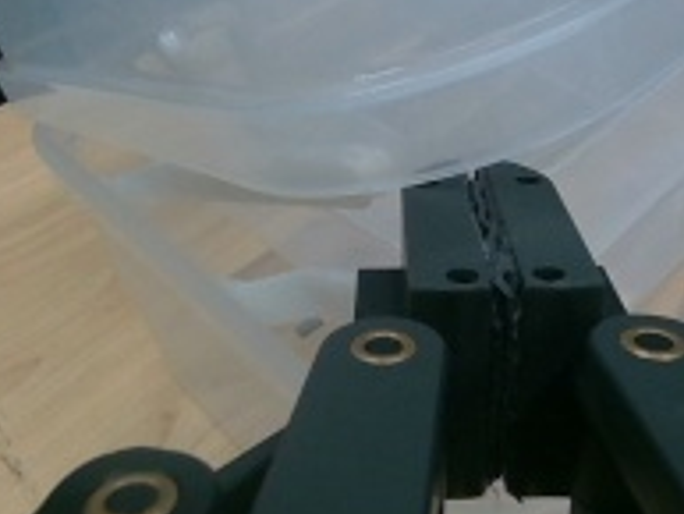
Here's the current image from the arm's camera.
If I'm looking through this camera, how far away is the spot at [108, 490]? 63 millimeters
If I'm looking through this camera, how far away is the spot at [547, 451]? 88 millimeters
If I'm looking through this camera, how far away is the spot at [430, 412]? 67 millimeters
If I'm looking through this camera, how far away is the spot at [186, 370]? 269 millimeters
